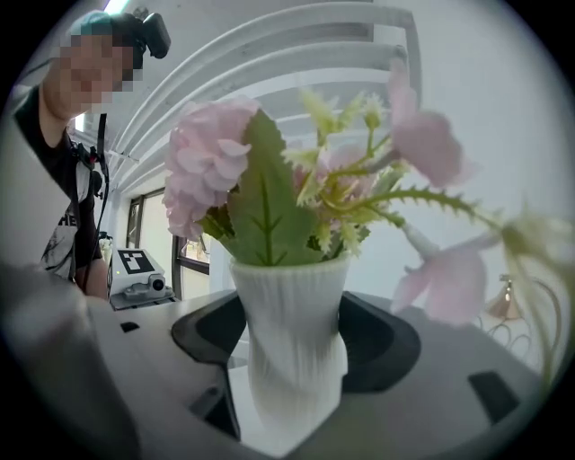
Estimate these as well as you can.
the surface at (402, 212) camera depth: 477 millimeters
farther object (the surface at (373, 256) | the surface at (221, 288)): the surface at (221, 288)
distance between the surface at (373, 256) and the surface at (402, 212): 226 millimeters
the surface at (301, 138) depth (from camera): 652 millimeters
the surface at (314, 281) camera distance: 60 millimeters
